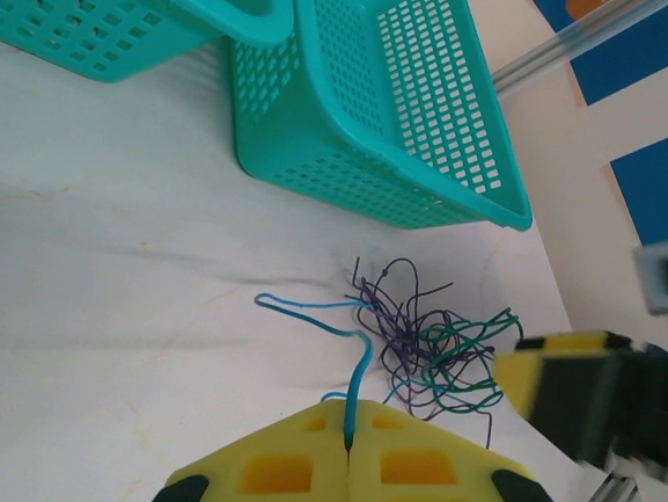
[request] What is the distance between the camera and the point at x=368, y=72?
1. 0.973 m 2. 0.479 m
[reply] 2.
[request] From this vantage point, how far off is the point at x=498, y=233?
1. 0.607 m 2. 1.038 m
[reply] 1.
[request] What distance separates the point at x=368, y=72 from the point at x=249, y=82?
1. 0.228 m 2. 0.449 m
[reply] 1.
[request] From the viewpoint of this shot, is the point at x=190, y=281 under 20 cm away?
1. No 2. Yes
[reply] 1.
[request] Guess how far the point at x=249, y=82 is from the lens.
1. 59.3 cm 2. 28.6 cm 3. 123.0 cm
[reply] 2.
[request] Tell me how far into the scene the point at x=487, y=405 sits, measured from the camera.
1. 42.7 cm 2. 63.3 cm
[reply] 1.
